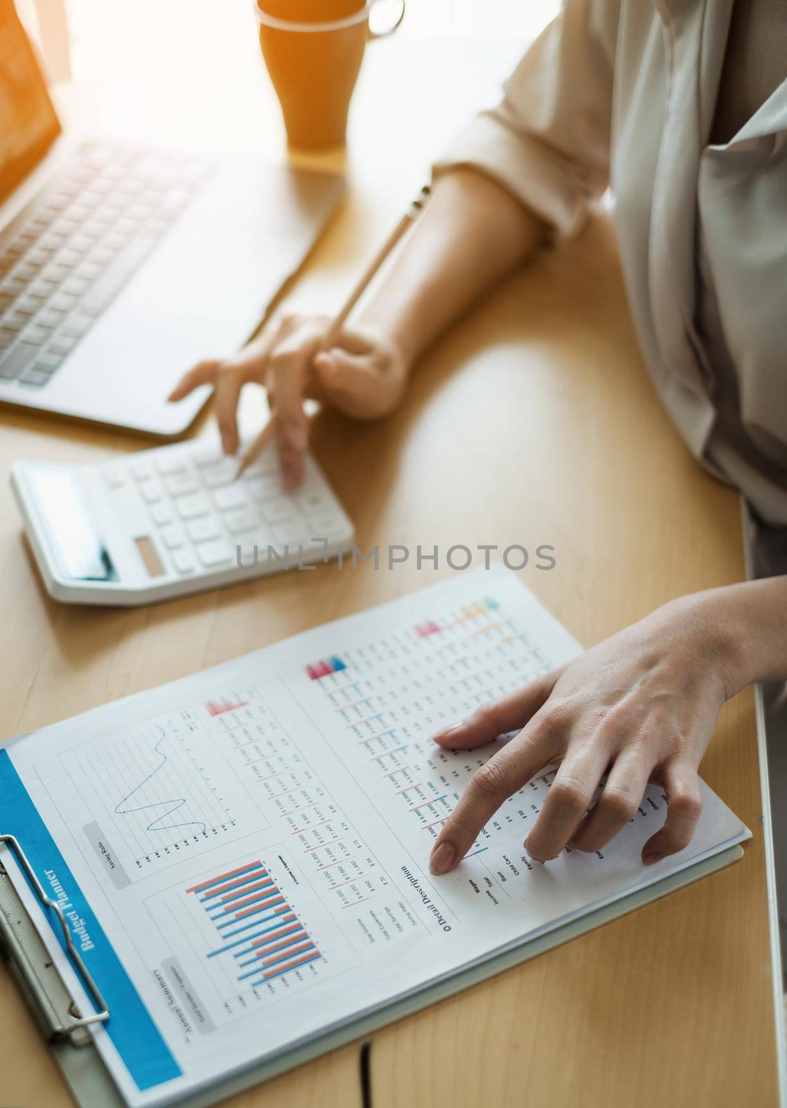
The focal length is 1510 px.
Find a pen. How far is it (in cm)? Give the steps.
Position in the image: (341, 318)
Edges: (235, 480), (428, 185)
Apparent size = √((428 − 235)² + (480 − 185)²) = 353 px
Physical size ≈ 19.1 cm
Distance = focal length × physical size ÷ apparent size = 1510 × 19.1 ÷ 353 = 81.7 cm
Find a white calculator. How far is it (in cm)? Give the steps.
Position in the image: (171, 524)
Edges: (28, 528), (347, 518)
Apparent size = √((347 − 28)² + (528 − 518)²) = 319 px
Physical size ≈ 16.0 cm
Distance = focal length × physical size ÷ apparent size = 1510 × 16.0 ÷ 319 = 75.7 cm
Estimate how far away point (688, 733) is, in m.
0.660
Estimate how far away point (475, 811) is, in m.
0.632
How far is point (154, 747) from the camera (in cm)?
66.8
